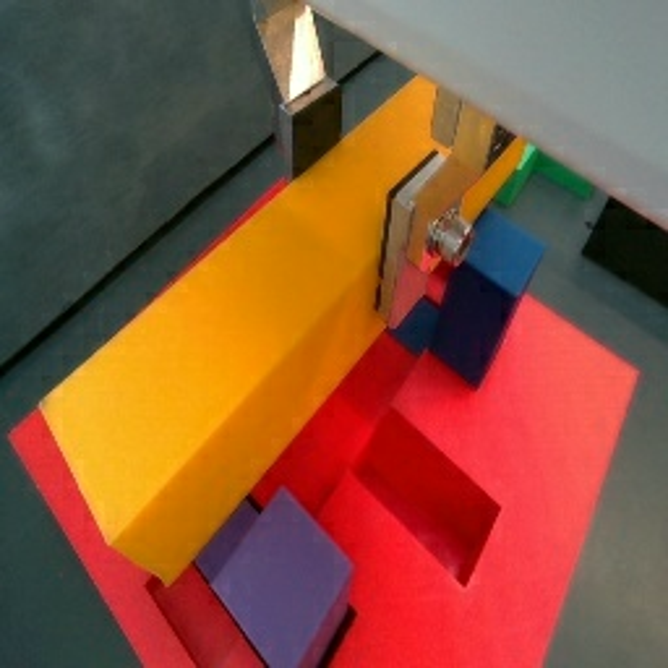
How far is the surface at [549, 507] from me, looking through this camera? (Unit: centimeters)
~18.3 centimeters.
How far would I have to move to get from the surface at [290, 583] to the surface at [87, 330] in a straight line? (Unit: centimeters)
~24.7 centimeters.
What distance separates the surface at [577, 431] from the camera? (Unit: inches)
~7.9 inches.
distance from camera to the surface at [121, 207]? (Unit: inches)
~12.4 inches.
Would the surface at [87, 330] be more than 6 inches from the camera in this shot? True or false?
True.
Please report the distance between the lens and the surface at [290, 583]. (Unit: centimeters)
~11.9 centimeters.
